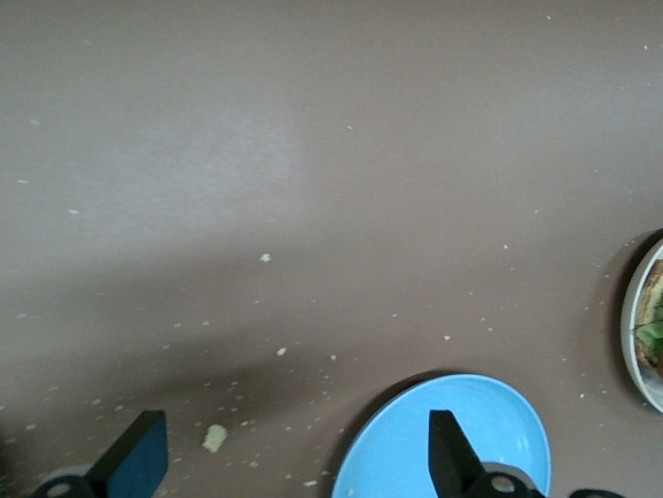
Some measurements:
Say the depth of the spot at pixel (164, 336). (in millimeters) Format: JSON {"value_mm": 297}
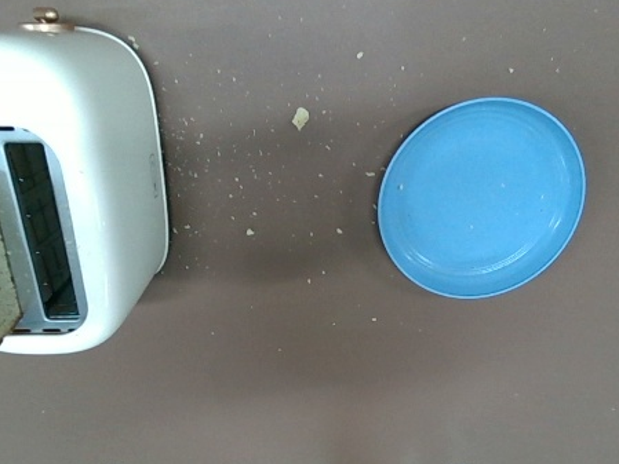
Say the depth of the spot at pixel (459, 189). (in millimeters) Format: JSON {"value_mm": 518}
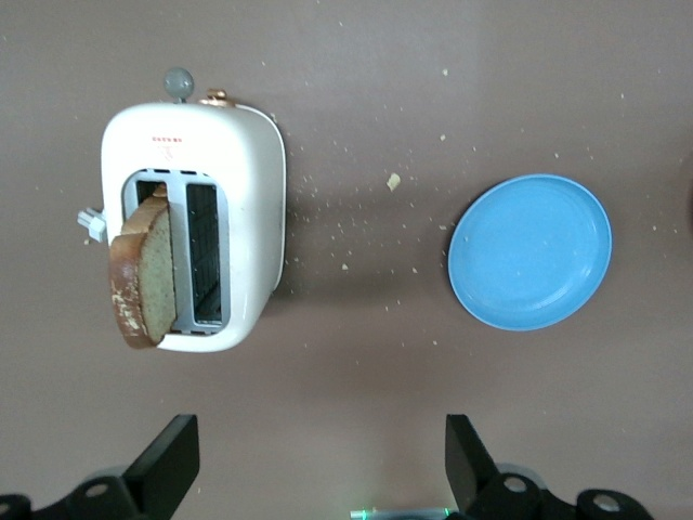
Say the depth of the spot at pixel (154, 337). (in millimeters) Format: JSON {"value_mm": 327}
